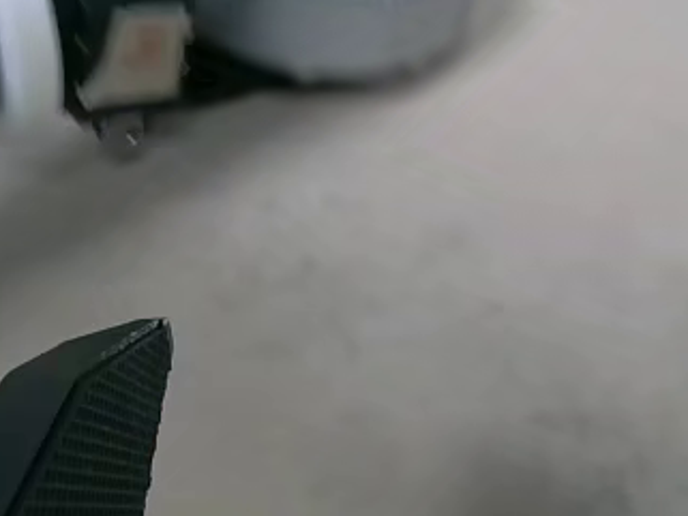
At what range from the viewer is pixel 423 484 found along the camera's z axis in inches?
6.46

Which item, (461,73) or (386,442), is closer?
(386,442)

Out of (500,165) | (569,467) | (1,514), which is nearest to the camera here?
(1,514)

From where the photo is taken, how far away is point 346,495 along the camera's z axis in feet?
0.545

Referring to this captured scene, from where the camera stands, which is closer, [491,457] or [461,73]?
[491,457]

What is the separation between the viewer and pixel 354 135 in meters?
0.242

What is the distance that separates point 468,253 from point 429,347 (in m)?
0.028

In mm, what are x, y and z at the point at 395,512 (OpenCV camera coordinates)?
(10, 49, 161)

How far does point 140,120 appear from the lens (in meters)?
0.248

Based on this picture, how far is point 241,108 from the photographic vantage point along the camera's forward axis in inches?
10.35

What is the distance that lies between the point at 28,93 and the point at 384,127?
0.317 ft

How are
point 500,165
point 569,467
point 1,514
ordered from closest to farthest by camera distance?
point 1,514 → point 569,467 → point 500,165

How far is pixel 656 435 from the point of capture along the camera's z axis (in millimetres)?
161

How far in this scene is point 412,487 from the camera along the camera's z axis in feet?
0.540

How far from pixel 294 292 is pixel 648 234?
0.276 ft

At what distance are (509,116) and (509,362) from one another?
0.082 m

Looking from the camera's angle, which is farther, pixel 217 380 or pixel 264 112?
pixel 264 112

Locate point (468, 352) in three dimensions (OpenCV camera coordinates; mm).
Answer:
(27, 20, 183)

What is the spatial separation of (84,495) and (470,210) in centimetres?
15.0

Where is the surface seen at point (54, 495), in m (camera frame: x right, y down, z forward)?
(-0.024, 0.020, 0.070)

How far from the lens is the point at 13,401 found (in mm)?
76

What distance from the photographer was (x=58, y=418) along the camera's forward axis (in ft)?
0.240
